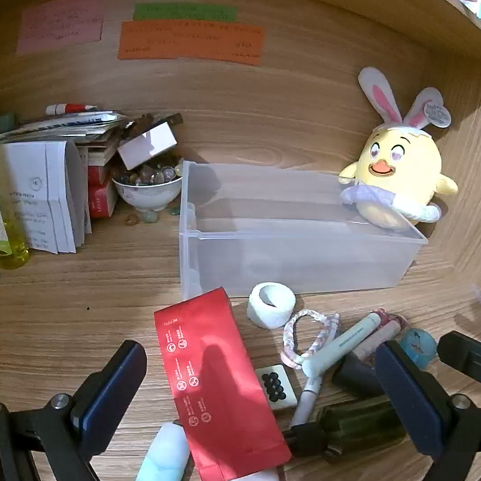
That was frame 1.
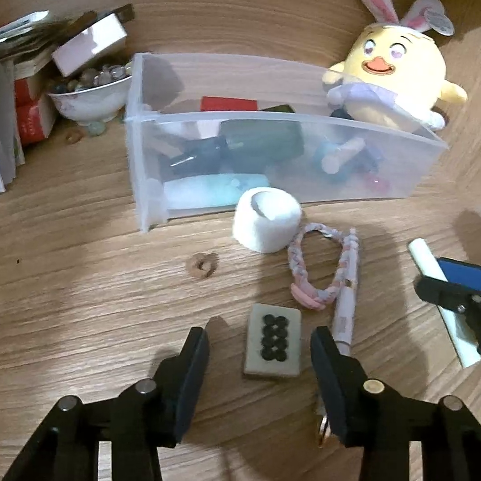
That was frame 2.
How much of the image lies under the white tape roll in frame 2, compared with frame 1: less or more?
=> More.
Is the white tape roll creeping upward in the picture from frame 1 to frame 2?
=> Yes.
